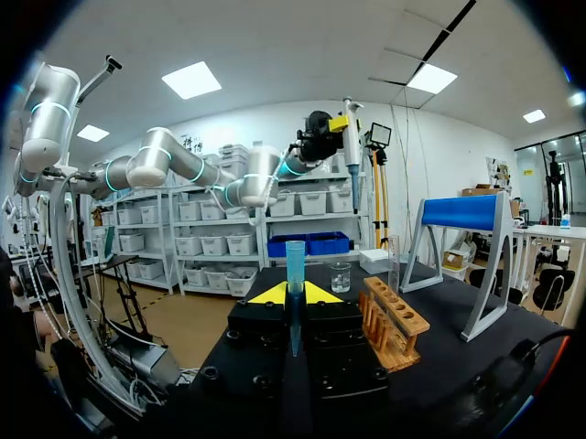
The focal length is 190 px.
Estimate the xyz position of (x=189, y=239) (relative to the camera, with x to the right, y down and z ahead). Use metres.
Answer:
(-1.260, 0.298, 2.014)

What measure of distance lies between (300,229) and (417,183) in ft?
6.304

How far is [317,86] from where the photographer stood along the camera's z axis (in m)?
2.159

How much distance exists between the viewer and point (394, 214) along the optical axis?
2513 mm

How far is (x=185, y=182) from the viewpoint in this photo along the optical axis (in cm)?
204.8

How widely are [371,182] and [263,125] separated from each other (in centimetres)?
168.9

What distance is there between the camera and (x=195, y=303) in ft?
6.103

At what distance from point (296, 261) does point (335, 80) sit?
2.620 m

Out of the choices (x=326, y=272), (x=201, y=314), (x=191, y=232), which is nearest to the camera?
(x=326, y=272)

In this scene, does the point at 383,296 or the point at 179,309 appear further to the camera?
the point at 179,309

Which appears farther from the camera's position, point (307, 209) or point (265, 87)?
point (265, 87)

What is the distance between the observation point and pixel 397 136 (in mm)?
2504

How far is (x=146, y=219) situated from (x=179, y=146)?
2228 millimetres

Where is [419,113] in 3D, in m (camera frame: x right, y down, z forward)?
(2.117, -1.726, 2.505)

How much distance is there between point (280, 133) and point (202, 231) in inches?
69.60

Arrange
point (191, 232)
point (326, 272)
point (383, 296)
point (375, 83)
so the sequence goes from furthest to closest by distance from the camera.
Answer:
point (191, 232) > point (375, 83) > point (326, 272) > point (383, 296)

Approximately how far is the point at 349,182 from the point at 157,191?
2397 mm

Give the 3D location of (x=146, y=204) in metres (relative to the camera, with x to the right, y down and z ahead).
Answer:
(-2.552, -0.159, 2.530)

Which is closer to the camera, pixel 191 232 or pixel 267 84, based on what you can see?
pixel 267 84

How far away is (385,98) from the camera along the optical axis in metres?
2.342

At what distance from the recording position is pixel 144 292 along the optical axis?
6.348 feet

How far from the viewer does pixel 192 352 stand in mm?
1014

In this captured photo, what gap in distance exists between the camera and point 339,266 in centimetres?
59.2
